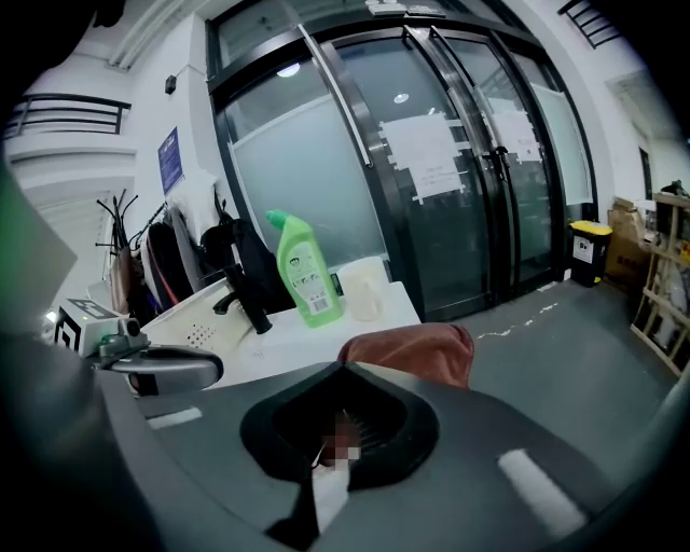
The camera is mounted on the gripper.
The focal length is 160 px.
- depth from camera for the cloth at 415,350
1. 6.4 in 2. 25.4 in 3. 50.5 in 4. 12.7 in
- 1
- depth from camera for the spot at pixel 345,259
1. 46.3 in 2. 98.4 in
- 1
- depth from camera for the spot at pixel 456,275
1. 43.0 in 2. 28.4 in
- 1
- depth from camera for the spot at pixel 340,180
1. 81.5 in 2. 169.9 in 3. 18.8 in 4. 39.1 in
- 4
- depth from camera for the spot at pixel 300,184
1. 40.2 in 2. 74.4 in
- 1
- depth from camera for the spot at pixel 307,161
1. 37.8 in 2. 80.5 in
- 1
